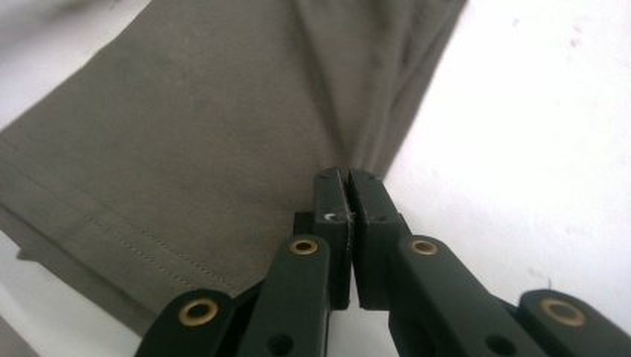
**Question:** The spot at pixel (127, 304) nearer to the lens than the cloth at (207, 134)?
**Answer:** yes

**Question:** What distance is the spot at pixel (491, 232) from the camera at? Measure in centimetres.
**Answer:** 11 centimetres

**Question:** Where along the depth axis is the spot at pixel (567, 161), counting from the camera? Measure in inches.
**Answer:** 5 inches

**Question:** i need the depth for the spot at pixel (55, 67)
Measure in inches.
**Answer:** 7 inches

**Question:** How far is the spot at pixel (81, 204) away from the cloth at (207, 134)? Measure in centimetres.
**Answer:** 5 centimetres

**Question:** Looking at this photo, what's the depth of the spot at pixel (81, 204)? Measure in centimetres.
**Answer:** 12 centimetres

